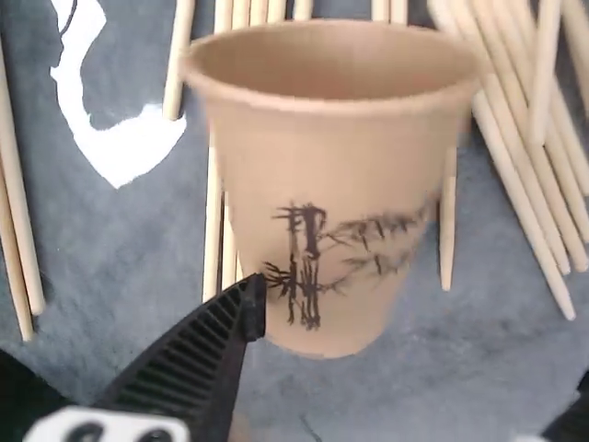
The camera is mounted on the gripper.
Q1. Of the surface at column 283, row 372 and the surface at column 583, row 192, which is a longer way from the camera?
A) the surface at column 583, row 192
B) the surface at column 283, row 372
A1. B) the surface at column 283, row 372

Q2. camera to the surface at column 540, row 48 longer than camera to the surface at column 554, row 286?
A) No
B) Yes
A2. A) No

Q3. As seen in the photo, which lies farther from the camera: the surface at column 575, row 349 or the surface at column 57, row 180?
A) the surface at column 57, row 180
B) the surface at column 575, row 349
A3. B) the surface at column 575, row 349

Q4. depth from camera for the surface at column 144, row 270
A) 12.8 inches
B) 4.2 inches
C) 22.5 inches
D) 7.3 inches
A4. D) 7.3 inches

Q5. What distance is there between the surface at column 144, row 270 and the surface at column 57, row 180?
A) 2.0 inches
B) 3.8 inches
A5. A) 2.0 inches

